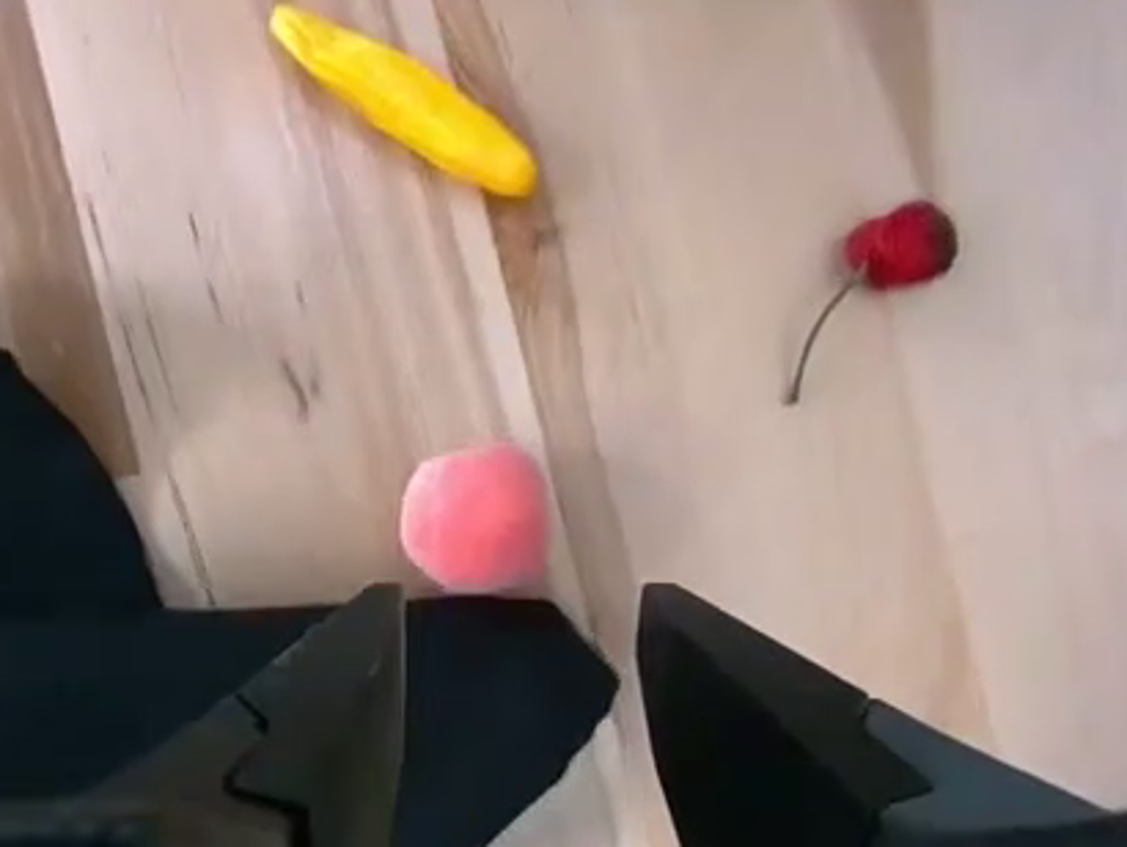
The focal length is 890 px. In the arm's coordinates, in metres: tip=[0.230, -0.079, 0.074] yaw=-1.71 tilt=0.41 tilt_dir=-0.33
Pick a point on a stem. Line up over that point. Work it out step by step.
Stem: pixel (790, 400)
Where the gripper would land: (478, 586)
Gap right in the image ≈ 0.076 m
Gap up in the image ≈ 0.042 m
Image right, in the arm's axes = (cos(yaw), sin(yaw)) = (cos(-1.71), sin(-1.71)) = (-0.139, -0.990)
Image up, in the arm's axes = (-sin(yaw), cos(yaw)) = (0.990, -0.139)
Move = gap right × image right + gap up × image up = 0.076 × (-0.139, -0.990) + 0.042 × (0.990, -0.139) = (0.031, -0.081) m
Goal = tip + move = (0.230, -0.079) + (0.031, -0.081) = (0.261, -0.160) m
Distance to move = √(0.031² + (-0.081)²) = 0.087 m
Lined up to begin with (within 0.02 m)? 0.087 ≥ 0.02, so no
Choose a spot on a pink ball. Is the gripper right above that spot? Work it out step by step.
Pink ball: pixel (479, 493)
Where the gripper would land: (478, 586)
Gap right in the image ≈ 0.000 m
Gap up in the image ≈ 0.018 m
Image right, in the arm's axes = (cos(yaw), sin(yaw)) = (cos(-1.71), sin(-1.71)) = (-0.139, -0.990)
Image up, in the arm's axes = (-sin(yaw), cos(yaw)) = (0.990, -0.139)
Move = gap right × image right + gap up × image up = 0.000 × (-0.139, -0.990) + 0.018 × (0.990, -0.139) = (0.018, -0.003) m
Goal = tip + move = (0.230, -0.079) + (0.018, -0.003) = (0.248, -0.082) m
Distance to move = √(0.018² + (-0.003)²) = 0.018 m
Lined up (within 0.02 m)? 0.018 < 0.02, so yes
